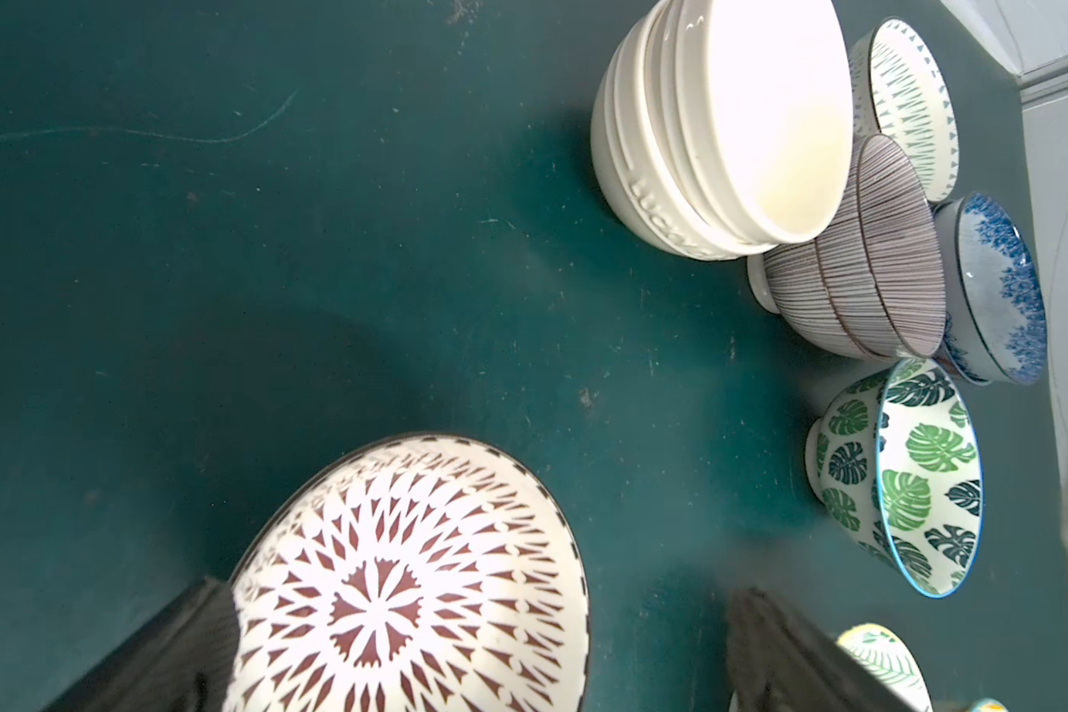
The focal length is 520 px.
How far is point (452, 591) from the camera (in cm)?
18.4
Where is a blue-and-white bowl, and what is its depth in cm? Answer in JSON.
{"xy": [1008, 282], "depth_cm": 35.2}
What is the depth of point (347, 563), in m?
0.17
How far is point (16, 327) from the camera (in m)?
0.15
